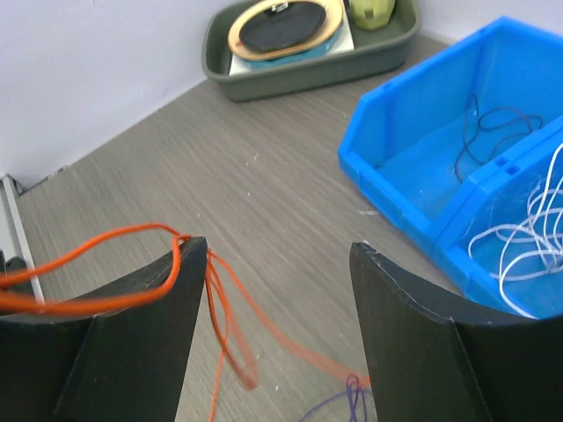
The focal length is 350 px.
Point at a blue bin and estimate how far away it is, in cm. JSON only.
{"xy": [401, 145], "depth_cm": 43.1}
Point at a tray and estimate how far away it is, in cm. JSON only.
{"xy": [380, 52], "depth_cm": 49.9}
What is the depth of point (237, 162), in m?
0.501
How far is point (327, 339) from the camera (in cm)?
33.5
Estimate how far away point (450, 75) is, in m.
0.392
